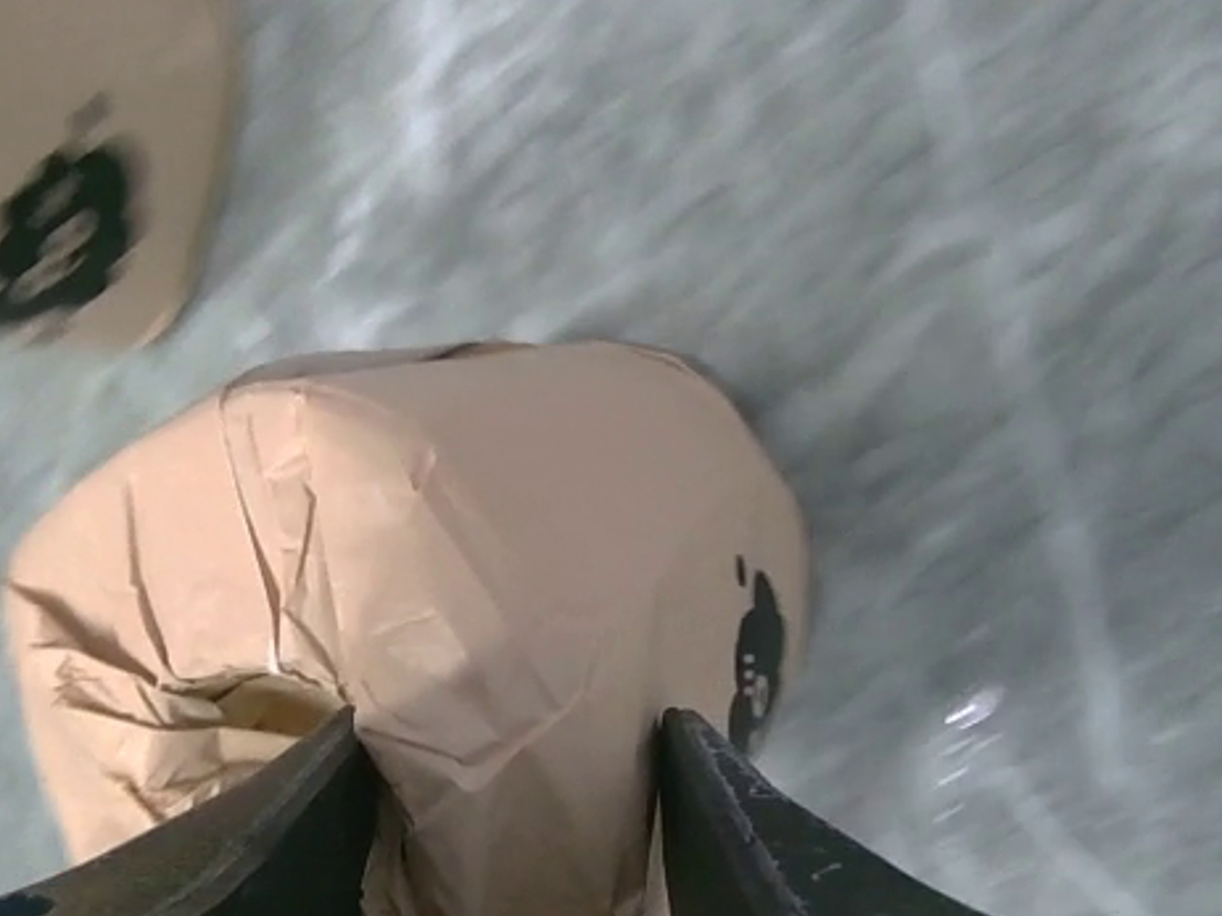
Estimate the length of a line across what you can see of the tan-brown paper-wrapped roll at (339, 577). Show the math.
True span ≈ 8.7 cm
Opposite edges: (159, 430), (656, 836)
Span in pixels = √((656 − 159)² + (836 − 430)²) = 642 px
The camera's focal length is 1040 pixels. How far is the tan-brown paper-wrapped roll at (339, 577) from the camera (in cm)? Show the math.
Distance from the camera = focal length × true span ÷ span in pixels = 1040 × 8.7 ÷ 642 = 14.1 cm
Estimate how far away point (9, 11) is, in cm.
18.3
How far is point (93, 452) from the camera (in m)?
0.283
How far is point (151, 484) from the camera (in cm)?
14.0
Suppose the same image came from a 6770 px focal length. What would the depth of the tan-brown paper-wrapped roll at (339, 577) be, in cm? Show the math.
Distance from the camera = focal length × true span ÷ span in pixels = 6770 × 8.7 ÷ 642 = 91.7 cm
